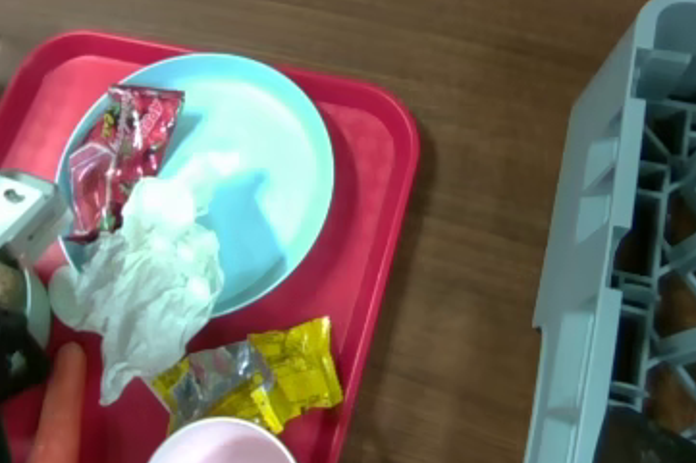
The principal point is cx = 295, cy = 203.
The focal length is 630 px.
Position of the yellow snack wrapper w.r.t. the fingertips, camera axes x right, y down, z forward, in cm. (-1.5, 5.5, 22.8)
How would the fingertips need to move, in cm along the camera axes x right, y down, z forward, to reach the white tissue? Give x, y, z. (-8.2, 0.6, 25.9)
